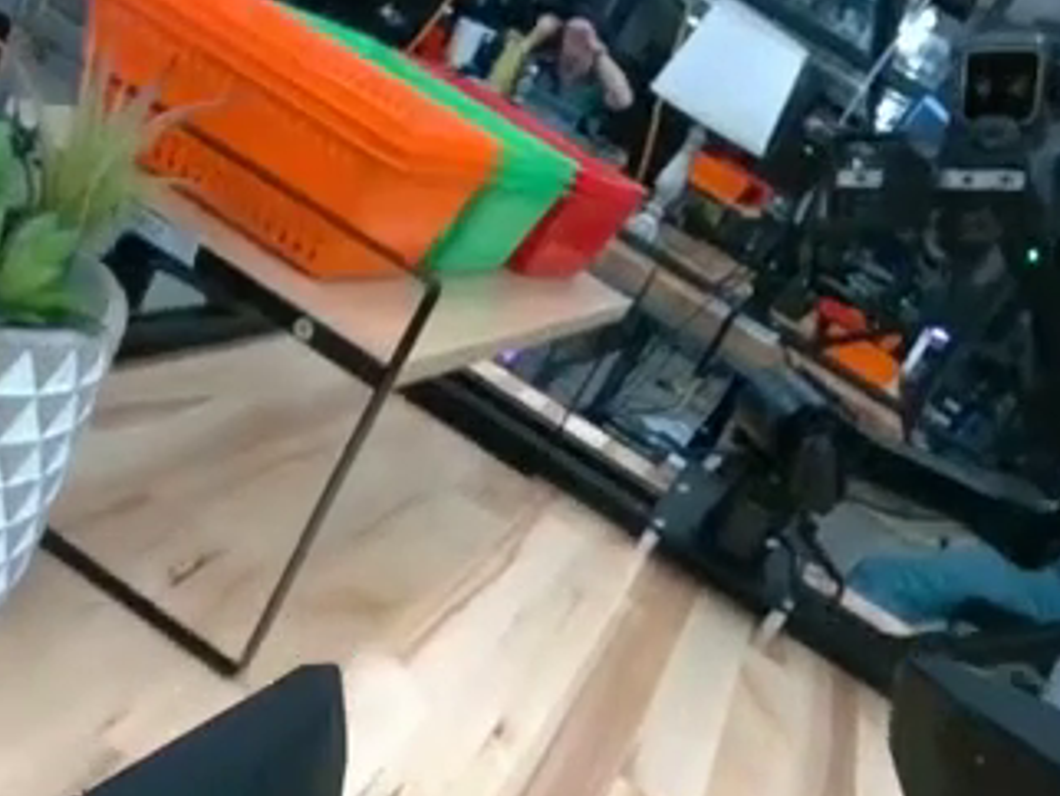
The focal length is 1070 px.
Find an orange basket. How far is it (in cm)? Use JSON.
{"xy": [324, 149], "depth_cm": 39.0}
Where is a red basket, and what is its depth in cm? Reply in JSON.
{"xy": [571, 235], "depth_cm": 65.1}
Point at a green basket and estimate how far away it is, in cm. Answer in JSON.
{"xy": [534, 172], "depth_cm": 53.1}
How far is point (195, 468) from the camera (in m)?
0.561
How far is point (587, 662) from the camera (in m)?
0.598
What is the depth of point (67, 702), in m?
0.377
